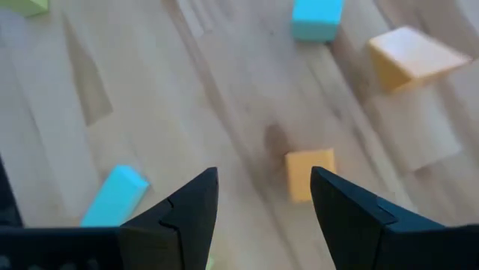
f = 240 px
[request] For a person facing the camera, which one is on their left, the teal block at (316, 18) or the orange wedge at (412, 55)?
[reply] the orange wedge
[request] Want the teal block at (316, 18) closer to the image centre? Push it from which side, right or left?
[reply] right
